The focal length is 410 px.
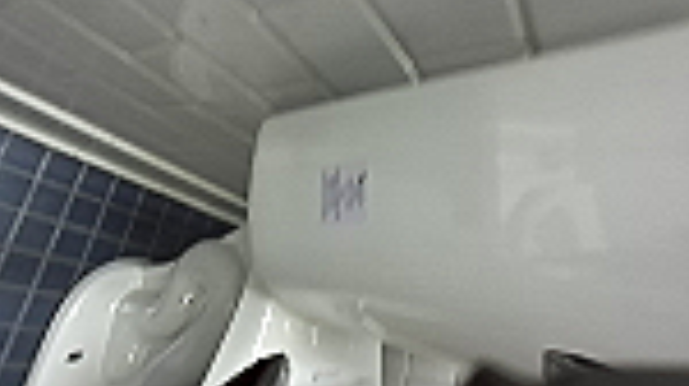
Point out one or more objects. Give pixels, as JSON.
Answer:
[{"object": "small pale label", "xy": [342, 195]}]

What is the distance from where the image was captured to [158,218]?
790 mm

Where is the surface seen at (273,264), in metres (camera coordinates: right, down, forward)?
(-0.067, 0.067, 0.382)

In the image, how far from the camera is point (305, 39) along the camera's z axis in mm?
332

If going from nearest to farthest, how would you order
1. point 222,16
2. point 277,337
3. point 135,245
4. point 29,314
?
point 222,16 → point 277,337 → point 29,314 → point 135,245

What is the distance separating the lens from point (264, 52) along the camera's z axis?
35.9cm

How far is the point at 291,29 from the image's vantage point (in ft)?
1.067

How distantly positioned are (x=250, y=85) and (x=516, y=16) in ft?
0.814

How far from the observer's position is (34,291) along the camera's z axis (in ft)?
1.986

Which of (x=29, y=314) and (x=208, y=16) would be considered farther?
(x=29, y=314)

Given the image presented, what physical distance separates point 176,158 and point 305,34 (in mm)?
397

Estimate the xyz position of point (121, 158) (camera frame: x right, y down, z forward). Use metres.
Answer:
(-0.353, -0.054, 0.650)

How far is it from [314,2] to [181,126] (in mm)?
308

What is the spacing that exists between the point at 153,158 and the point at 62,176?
0.152 metres

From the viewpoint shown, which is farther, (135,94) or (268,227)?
(135,94)

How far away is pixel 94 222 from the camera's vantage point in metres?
0.688

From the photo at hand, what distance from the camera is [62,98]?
20.09 inches

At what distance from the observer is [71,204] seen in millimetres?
660
